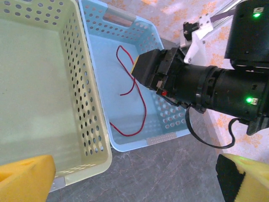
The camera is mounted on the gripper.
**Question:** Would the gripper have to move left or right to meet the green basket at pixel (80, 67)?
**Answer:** left

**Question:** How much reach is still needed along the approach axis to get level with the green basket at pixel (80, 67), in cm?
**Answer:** ~20.3 cm

